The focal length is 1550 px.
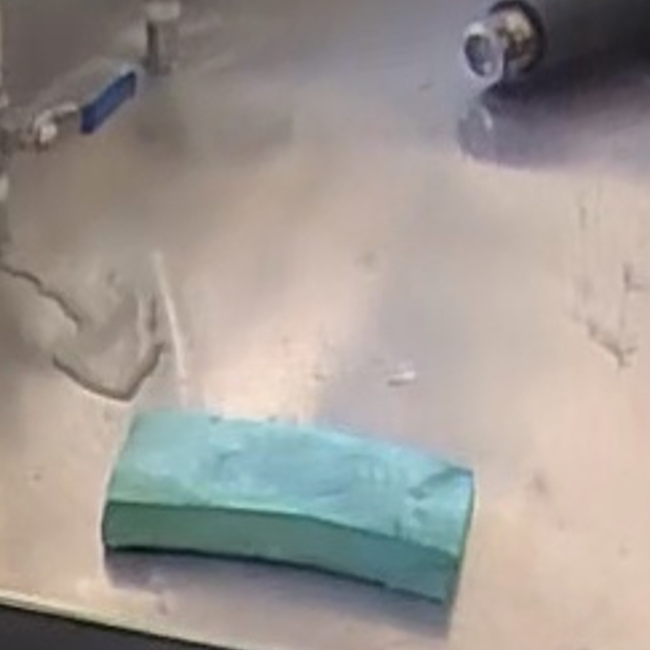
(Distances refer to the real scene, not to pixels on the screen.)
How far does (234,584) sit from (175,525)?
3.2 centimetres

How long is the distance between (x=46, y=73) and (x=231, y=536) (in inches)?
22.73

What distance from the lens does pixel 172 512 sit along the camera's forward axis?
582mm

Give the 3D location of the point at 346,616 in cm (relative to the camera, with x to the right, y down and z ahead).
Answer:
(0.8, 10.8, 56.7)

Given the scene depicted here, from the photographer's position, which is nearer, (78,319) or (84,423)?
(84,423)

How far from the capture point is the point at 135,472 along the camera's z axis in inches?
23.38

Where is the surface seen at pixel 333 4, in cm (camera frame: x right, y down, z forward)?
(0.5, -20.9, 104.7)

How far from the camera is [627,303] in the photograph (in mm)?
741

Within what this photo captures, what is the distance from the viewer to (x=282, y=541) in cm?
58.1

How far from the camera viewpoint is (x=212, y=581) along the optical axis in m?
0.579

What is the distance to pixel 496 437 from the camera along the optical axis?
0.662m

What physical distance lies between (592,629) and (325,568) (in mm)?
102

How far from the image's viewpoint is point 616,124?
0.951 meters

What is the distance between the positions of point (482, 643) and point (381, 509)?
62mm

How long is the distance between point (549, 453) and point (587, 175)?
0.312 m

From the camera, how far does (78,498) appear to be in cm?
62.7

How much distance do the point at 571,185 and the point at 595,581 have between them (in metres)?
0.370

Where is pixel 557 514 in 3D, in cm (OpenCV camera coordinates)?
(9.4, 7.7, 62.5)

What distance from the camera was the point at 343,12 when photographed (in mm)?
1041
